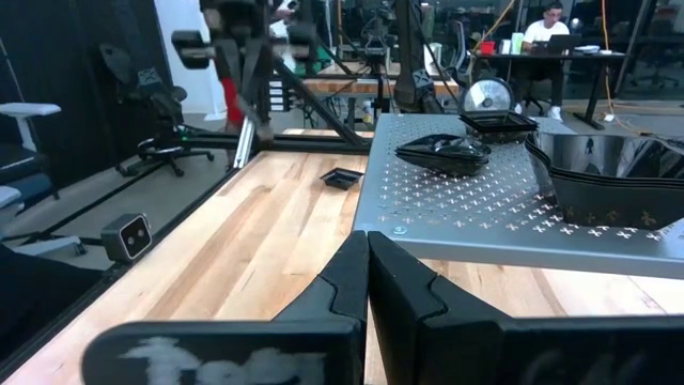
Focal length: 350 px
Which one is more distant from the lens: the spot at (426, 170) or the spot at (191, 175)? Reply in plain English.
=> As for the spot at (426, 170) and the spot at (191, 175), the farther away is the spot at (191, 175).
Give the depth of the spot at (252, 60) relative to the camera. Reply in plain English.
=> The spot at (252, 60) sits 0.44 m from the camera.
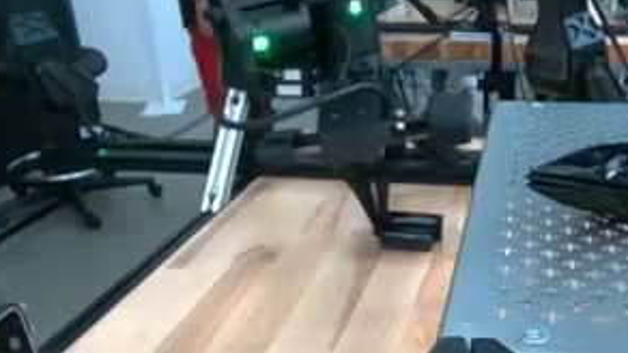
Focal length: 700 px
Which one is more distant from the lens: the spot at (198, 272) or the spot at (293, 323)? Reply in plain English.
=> As for the spot at (198, 272) and the spot at (293, 323), the farther away is the spot at (198, 272).
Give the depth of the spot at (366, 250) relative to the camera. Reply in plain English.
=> The spot at (366, 250) sits 0.62 m from the camera.
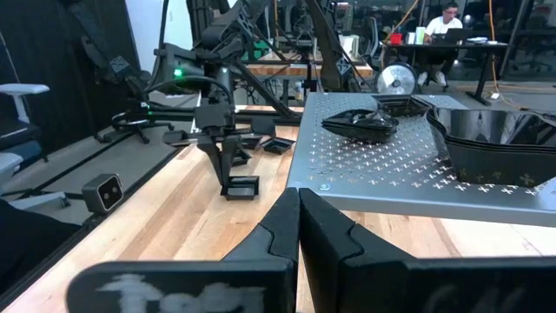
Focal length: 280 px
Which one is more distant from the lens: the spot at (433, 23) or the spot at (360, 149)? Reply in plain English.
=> As for the spot at (433, 23) and the spot at (360, 149), the farther away is the spot at (433, 23).
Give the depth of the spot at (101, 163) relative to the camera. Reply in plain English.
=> The spot at (101, 163) sits 2.26 m from the camera.
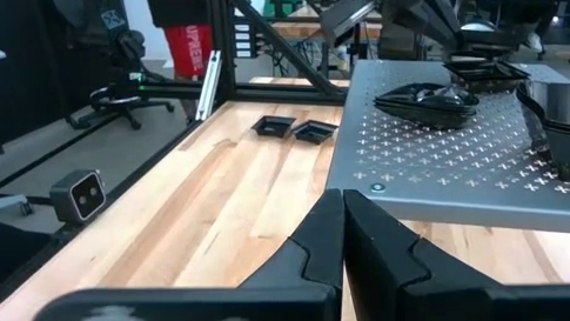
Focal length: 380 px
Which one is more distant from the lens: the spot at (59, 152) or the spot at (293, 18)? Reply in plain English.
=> As for the spot at (59, 152) and the spot at (293, 18), the farther away is the spot at (59, 152).
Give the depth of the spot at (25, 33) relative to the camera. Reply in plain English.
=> The spot at (25, 33) sits 2.45 m from the camera.
